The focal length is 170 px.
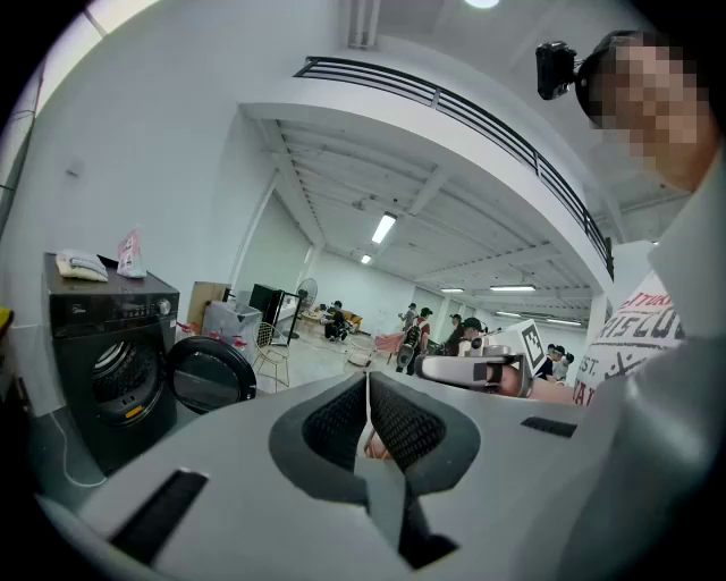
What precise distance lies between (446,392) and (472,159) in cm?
169.0

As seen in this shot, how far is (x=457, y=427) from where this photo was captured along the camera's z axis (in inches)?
1.71

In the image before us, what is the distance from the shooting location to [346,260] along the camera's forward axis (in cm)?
591.2

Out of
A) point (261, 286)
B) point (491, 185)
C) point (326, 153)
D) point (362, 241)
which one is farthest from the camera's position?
point (362, 241)

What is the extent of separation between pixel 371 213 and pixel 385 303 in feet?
11.428

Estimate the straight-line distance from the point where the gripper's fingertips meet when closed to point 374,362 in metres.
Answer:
3.887

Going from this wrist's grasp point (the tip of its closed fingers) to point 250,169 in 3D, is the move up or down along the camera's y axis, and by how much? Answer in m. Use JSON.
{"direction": "up", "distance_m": 1.413}

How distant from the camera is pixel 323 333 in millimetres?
4772

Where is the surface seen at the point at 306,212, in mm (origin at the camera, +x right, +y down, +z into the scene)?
(-1257, -1662, 3457)

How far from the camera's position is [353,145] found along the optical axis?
5.073 ft

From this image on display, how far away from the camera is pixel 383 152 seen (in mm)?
1540

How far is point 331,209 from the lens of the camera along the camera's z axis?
3301 millimetres

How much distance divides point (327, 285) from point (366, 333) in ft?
7.043

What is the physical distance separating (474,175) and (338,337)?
431.9 centimetres

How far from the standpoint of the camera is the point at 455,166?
1194mm

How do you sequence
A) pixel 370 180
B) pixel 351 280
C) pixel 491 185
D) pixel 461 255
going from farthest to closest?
pixel 351 280 → pixel 461 255 → pixel 370 180 → pixel 491 185

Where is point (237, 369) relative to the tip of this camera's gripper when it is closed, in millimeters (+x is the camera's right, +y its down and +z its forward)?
(-597, 323, 534)

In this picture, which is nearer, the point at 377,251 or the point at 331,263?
the point at 377,251

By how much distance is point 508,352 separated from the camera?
6.35 inches

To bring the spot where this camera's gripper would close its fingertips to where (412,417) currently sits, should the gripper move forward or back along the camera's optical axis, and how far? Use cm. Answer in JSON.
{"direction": "back", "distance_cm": 4.9}

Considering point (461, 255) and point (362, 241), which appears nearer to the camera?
point (461, 255)

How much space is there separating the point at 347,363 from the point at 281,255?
2714 millimetres

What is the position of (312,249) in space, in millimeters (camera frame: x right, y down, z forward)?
(-1754, -1340, 5571)

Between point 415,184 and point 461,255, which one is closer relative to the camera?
point 415,184

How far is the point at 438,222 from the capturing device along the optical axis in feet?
8.114

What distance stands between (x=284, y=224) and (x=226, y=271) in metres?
1.793

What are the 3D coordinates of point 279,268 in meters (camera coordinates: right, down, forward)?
(-1.936, -0.463, 3.659)
